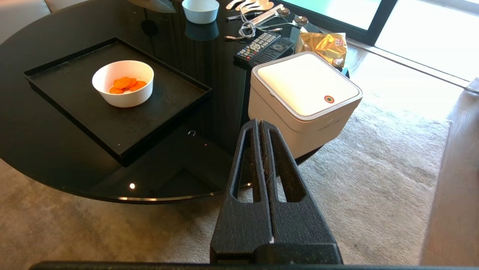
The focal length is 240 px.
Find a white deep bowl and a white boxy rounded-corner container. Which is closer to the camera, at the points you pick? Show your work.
White deep bowl: pixel (130, 68), depth ≈ 54.2 cm
White boxy rounded-corner container: pixel (305, 98), depth ≈ 39.9 cm
Comparison: 39.9 < 54.2
Closer: white boxy rounded-corner container
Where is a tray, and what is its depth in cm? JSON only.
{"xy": [124, 128], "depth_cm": 46.9}
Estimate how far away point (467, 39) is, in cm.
182.4
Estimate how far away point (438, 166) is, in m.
1.071
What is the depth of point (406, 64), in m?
1.601
